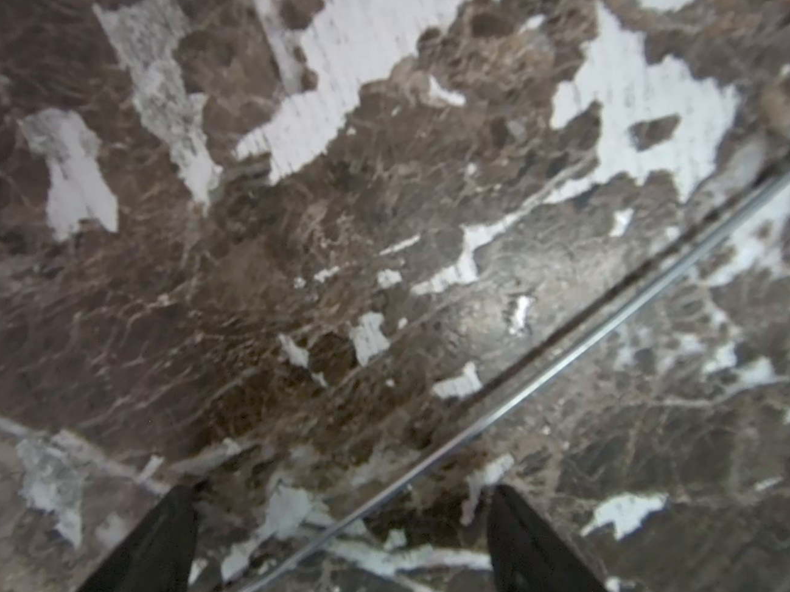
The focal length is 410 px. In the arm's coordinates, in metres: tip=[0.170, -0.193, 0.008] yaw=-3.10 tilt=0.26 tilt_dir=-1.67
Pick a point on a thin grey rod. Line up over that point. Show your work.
Thin grey rod: pixel (761, 195)
Where the gripper would land: (334, 497)
Gap right in the picture ≈ 0.088 m
Gap up in the picture ≈ 0.066 m
Picture right, in the arm's axes = (cos(yaw), sin(yaw)) = (cos(-3.10), sin(-3.10)) = (-0.999, -0.042)
Picture up, in the arm's axes = (-sin(yaw), cos(yaw)) = (0.042, -0.999)
Move = gap right * picture right + gap up * picture up = 0.088 * (-0.999, -0.042) + 0.066 * (0.042, -0.999) = (-0.085, -0.070) m
New position = tip + move = (0.170, -0.193) + (-0.085, -0.070) = (0.085, -0.263) m
Length of the move = sqrt((-0.085)^2 + (-0.070)^2) = 0.110 m
Already lined up (within 0.02 m)? 0.110 >= 0.02, so no
